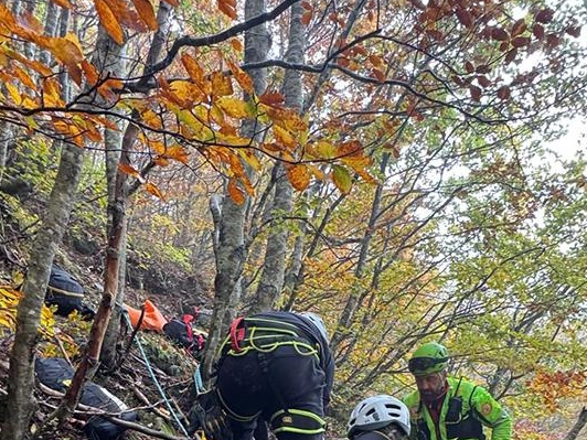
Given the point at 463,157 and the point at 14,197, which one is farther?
the point at 463,157

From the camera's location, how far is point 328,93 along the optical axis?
933 centimetres

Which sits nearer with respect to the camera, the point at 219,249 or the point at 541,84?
the point at 219,249

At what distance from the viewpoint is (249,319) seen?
3.57m

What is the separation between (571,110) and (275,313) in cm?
928

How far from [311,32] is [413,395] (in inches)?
314

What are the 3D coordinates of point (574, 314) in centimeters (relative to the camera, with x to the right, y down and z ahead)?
(595, 201, 1013)

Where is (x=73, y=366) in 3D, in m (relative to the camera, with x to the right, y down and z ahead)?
(-1.87, 1.26, 4.56)

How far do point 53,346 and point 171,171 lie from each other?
1300 cm

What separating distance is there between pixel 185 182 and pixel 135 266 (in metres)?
9.13

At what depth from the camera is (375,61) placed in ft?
12.1

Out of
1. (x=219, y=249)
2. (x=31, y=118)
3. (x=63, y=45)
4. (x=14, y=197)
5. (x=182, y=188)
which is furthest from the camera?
(x=182, y=188)

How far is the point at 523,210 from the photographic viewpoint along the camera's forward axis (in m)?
10.2

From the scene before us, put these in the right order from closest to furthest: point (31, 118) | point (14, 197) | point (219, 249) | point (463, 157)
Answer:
point (31, 118) < point (219, 249) < point (14, 197) < point (463, 157)

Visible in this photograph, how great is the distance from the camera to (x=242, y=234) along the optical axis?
5342 mm

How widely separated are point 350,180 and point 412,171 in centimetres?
1036

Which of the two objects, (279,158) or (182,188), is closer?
(279,158)

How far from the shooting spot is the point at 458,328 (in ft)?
32.5

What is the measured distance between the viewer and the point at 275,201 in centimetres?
609

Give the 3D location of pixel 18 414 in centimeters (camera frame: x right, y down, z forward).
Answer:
(-143, 102, 281)

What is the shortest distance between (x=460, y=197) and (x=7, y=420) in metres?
9.53

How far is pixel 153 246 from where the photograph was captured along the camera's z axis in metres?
13.7

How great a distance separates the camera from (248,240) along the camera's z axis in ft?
17.8
